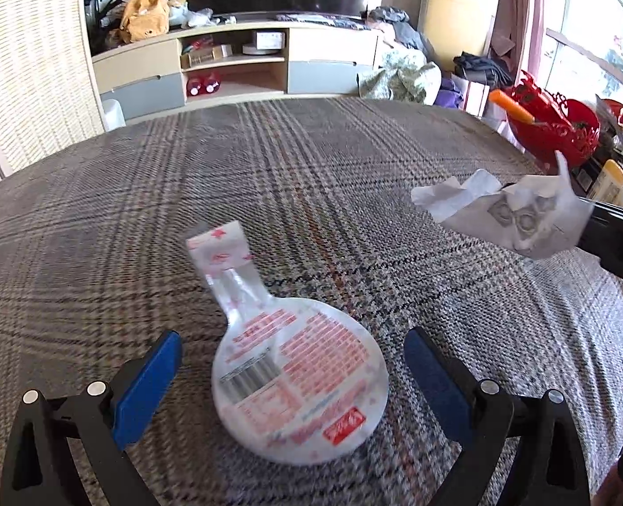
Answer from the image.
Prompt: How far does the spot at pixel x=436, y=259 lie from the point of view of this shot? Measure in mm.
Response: 163 millimeters

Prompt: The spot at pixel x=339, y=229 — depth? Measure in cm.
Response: 17 centimeters

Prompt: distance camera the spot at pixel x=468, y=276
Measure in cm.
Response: 16 centimeters

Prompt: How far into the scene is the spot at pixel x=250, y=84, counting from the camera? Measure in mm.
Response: 1212 millimeters

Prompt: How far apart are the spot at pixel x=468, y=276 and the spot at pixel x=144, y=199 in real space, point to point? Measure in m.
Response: 0.24 meters

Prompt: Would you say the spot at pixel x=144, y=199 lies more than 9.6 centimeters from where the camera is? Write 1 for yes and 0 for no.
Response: 1

